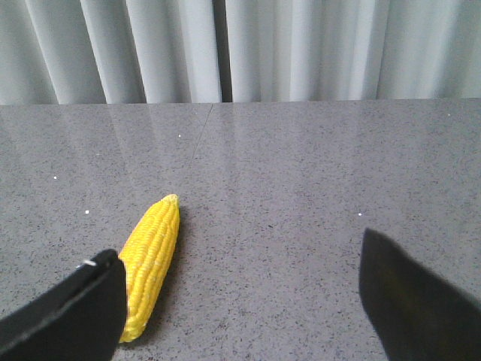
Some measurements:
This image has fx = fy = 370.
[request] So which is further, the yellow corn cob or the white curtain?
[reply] The white curtain.
